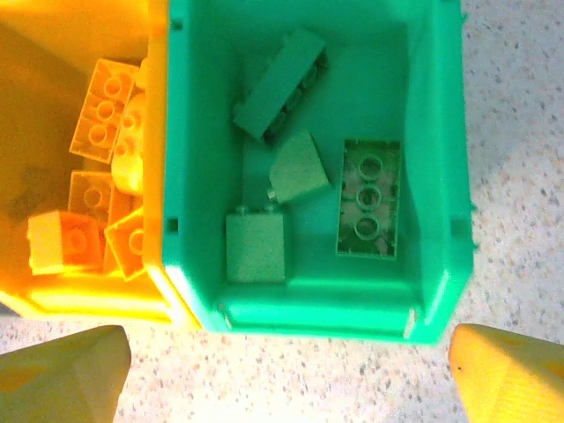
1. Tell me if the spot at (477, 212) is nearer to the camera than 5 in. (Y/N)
N
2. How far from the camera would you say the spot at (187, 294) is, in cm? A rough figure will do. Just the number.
16
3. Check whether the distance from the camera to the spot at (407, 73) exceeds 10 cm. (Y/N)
Y
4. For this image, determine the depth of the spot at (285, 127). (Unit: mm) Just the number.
215
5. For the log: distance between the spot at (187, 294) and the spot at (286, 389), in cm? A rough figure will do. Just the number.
10
